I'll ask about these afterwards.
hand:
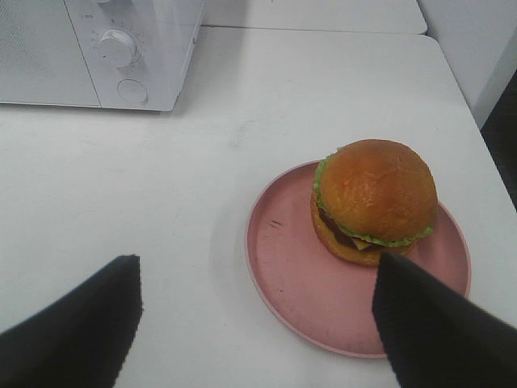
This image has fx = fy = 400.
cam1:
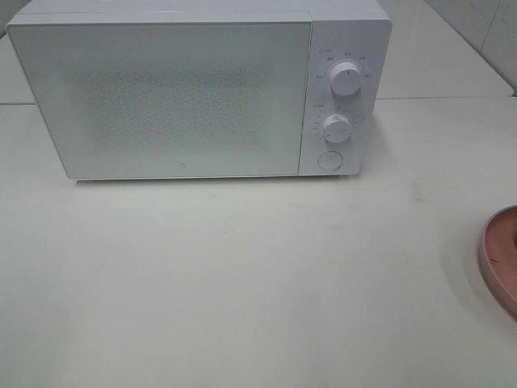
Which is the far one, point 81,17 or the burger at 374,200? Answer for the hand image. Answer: point 81,17
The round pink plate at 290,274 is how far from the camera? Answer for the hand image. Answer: 37.7 cm
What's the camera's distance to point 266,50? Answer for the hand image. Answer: 62.3 cm
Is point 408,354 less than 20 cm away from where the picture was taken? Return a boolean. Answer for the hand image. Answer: true
